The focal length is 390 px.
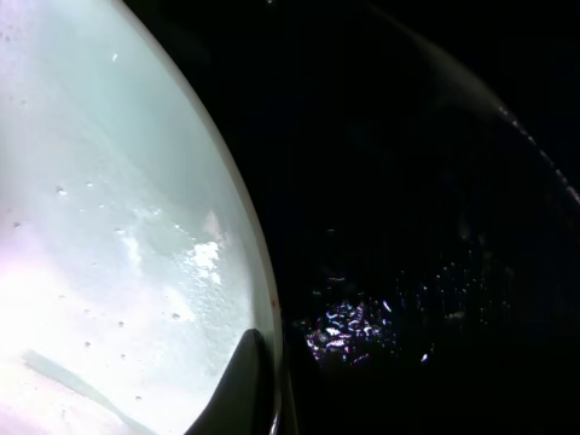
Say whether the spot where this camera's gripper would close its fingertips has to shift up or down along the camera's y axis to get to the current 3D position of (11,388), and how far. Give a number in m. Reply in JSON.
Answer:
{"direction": "down", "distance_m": 0.022}

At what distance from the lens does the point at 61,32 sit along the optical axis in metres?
0.085

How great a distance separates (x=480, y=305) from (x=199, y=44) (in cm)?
8.7

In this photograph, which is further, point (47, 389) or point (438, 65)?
point (47, 389)

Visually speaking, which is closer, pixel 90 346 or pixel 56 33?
pixel 56 33

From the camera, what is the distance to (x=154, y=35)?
0.084 m

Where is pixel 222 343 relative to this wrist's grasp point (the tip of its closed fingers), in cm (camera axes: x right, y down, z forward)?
(-1.1, 0.0, 1.1)

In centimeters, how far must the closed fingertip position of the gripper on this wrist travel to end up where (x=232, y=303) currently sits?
1.6

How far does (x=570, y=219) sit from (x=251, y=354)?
7.2 centimetres

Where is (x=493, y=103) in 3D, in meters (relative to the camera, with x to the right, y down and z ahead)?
(0.038, -0.021, 0.076)

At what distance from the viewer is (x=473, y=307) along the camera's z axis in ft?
0.310

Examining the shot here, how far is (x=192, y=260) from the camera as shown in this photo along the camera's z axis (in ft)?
0.333

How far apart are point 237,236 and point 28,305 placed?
0.071 metres

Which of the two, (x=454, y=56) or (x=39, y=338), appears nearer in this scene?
(x=454, y=56)

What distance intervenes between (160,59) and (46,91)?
3.1 cm

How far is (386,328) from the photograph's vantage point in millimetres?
96

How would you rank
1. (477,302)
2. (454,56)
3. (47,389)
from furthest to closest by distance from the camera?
(47,389) > (477,302) > (454,56)

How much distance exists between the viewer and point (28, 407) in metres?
0.123

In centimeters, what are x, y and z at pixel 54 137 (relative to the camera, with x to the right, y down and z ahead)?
(-5.9, -2.0, 9.4)

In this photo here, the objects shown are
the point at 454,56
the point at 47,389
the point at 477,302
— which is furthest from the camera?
the point at 47,389

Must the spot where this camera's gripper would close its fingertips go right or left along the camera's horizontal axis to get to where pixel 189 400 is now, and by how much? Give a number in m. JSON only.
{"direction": "left", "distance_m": 0.022}

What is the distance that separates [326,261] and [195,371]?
0.051m

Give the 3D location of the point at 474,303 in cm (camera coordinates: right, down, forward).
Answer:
(4.3, 2.0, 9.4)

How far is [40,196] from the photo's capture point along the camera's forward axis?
101 millimetres

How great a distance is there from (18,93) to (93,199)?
0.031 m

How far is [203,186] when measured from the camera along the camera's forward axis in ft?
0.307

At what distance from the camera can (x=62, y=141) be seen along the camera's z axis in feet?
0.310
